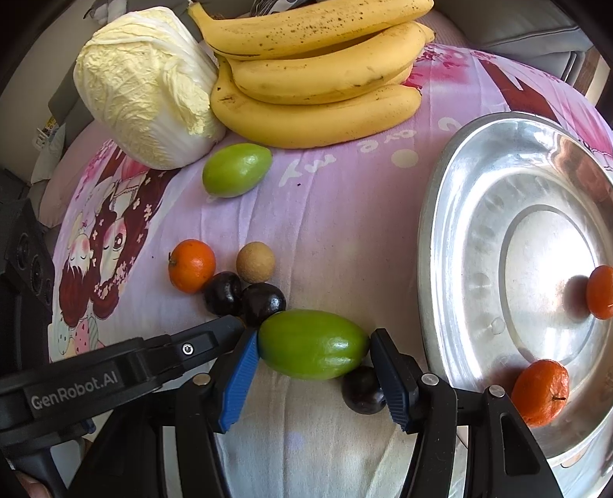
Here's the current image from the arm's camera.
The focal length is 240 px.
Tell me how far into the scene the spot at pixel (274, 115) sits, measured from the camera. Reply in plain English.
The range from the camera to the spot at pixel (274, 115) is 0.159 m.
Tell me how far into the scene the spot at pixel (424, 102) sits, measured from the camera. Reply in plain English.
The depth of the spot at pixel (424, 102) is 0.164 m.
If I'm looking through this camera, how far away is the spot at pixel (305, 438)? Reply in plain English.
The depth at the spot at pixel (305, 438) is 0.109 m.
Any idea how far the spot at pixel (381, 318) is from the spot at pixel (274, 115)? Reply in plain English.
The real-world distance between the spot at pixel (381, 318) and the spot at pixel (274, 115) is approximately 0.157 m.
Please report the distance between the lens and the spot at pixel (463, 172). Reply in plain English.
The depth at the spot at pixel (463, 172) is 0.113 m.
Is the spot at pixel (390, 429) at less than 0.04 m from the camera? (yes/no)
No.
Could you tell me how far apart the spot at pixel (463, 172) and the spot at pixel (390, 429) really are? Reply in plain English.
Straight-line distance, the spot at pixel (463, 172) to the spot at pixel (390, 429): 0.153 m.
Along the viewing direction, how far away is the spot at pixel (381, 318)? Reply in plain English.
From the viewpoint of this photo, the spot at pixel (381, 318) is 0.123 m away.
